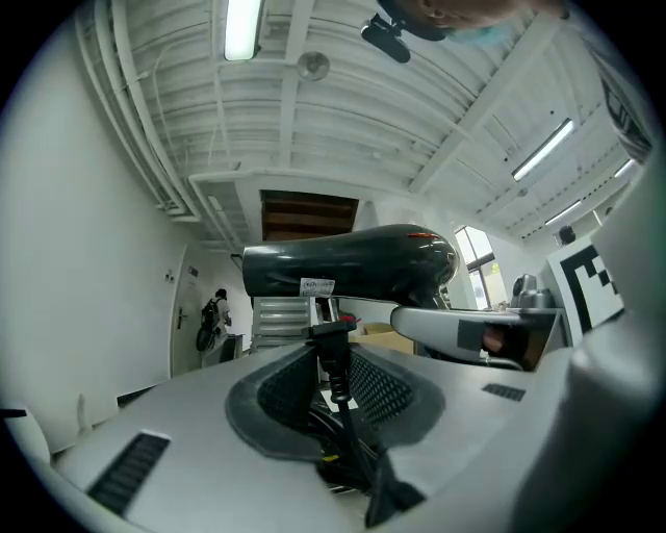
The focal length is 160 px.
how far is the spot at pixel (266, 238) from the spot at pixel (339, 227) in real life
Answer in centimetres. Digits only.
103.7

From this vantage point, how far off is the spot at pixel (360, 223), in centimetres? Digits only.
218.6

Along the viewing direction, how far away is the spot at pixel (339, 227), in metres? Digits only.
2.174

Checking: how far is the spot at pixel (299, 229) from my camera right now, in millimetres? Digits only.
2156

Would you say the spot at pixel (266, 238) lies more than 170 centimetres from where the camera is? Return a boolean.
True

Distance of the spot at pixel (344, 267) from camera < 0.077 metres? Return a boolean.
False

